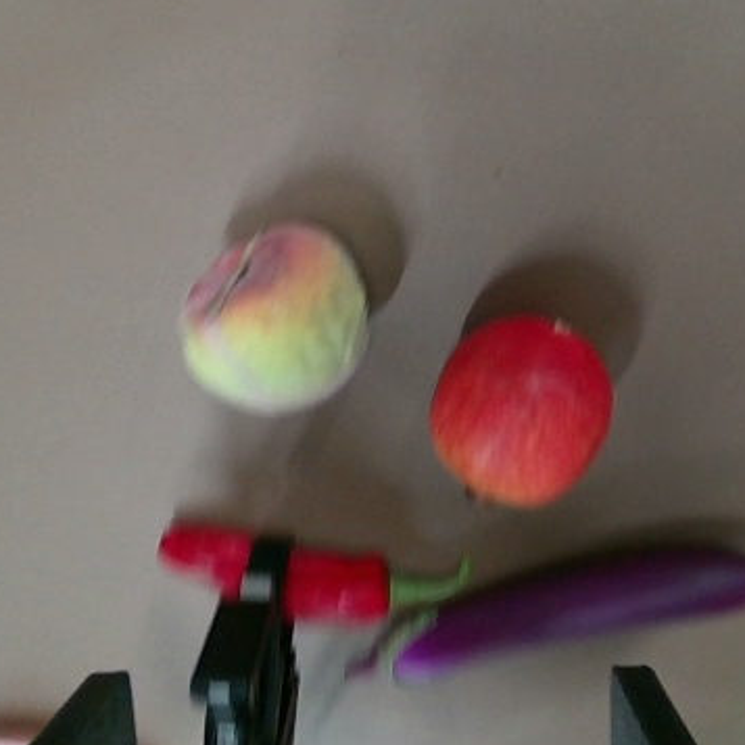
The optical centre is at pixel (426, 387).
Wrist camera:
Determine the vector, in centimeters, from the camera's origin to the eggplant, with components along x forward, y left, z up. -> (39.4, -11.4, -9.6)
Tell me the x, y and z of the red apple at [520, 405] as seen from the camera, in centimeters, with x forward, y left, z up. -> (31.3, -3.6, -0.7)
